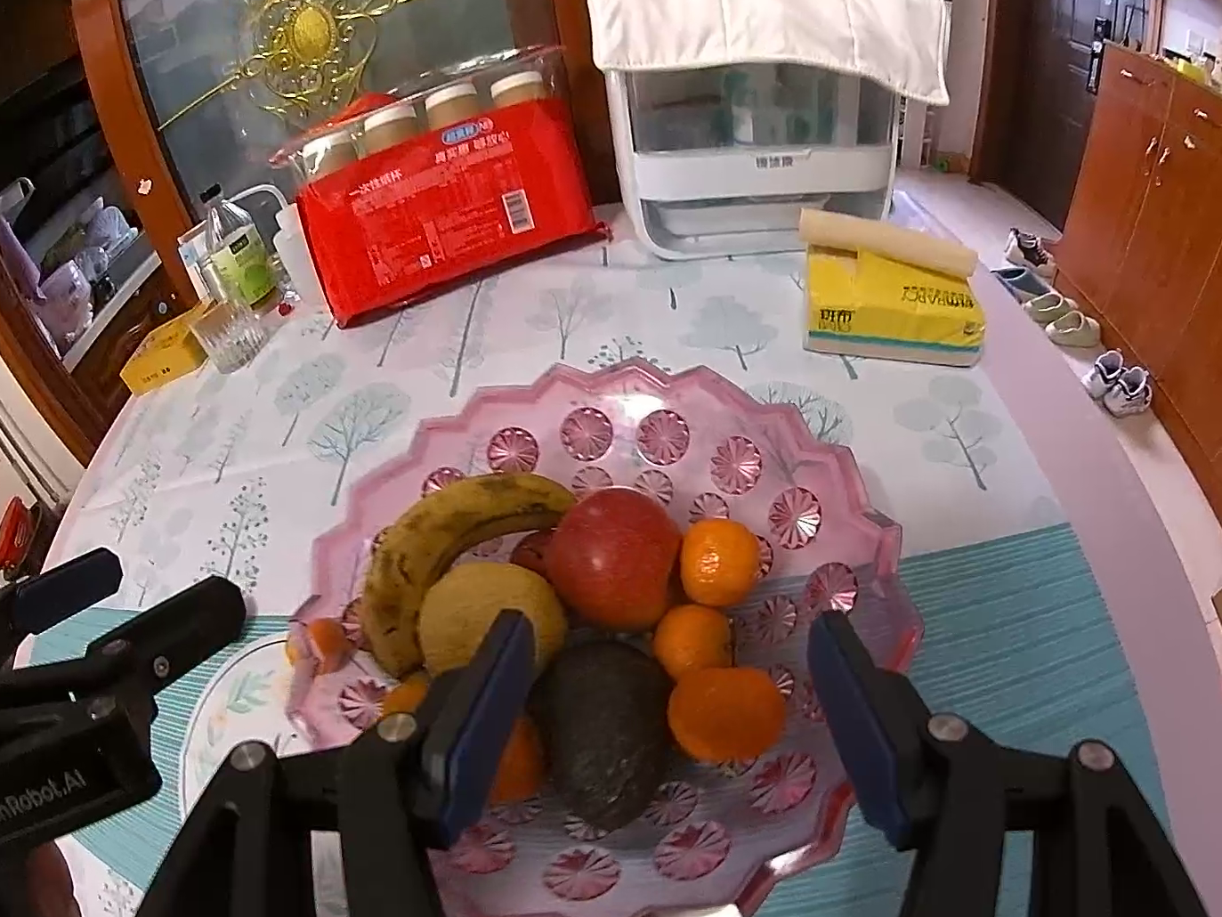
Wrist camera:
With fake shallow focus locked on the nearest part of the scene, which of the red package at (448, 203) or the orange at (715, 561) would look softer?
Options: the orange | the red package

the red package

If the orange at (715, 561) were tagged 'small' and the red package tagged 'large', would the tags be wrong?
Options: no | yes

no

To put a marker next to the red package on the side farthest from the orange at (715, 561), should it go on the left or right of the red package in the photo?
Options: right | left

left

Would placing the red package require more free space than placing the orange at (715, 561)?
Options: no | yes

yes

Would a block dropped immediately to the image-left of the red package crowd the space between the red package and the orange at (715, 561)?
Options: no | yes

no

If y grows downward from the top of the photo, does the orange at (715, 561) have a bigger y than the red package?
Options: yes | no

yes

